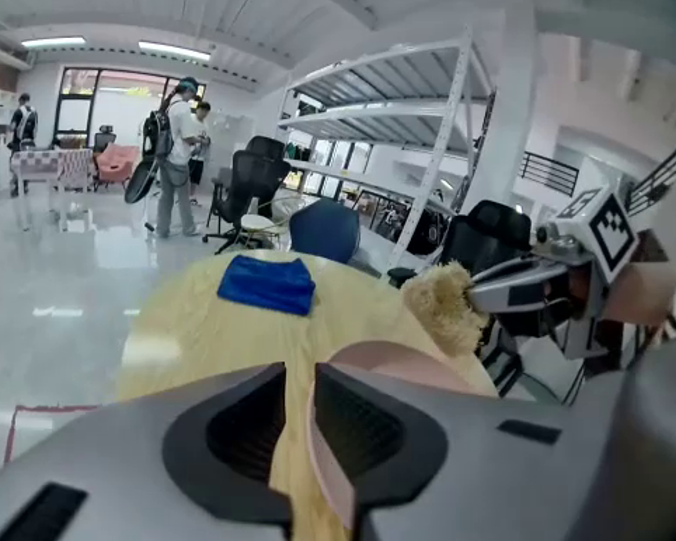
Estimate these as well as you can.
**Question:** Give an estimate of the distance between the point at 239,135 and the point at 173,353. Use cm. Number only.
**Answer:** 541.7

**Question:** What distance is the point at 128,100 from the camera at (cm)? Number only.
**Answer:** 219.3

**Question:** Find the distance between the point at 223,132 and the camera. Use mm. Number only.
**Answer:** 3743

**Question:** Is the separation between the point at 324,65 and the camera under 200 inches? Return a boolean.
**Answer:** true

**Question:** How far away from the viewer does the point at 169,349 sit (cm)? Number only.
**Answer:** 17.8

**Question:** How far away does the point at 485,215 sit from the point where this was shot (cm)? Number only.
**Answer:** 106.1

